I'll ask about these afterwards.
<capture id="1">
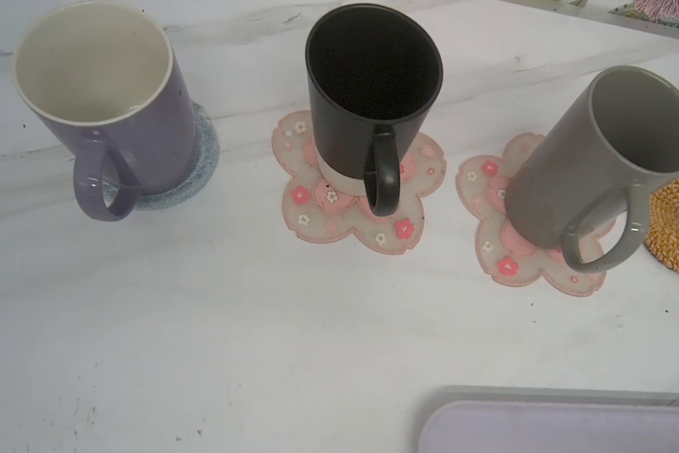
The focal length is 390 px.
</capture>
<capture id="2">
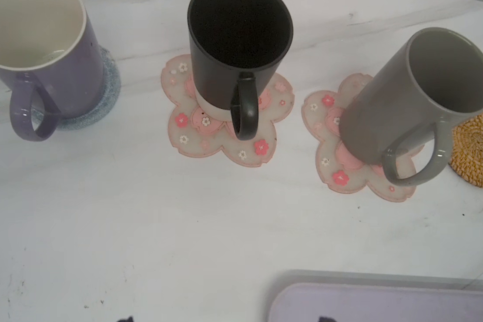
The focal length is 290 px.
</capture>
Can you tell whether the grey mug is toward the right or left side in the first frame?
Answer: right
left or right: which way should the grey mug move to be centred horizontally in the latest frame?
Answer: left
